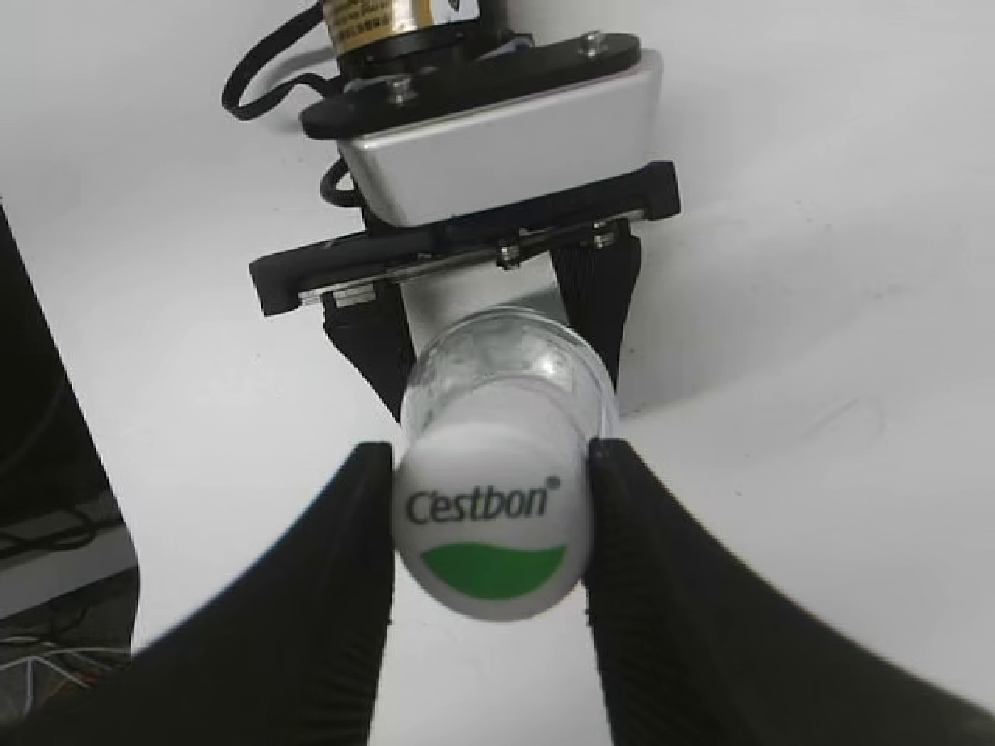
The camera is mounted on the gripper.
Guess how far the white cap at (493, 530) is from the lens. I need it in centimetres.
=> 10.7 centimetres
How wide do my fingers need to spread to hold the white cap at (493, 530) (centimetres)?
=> 2.8 centimetres
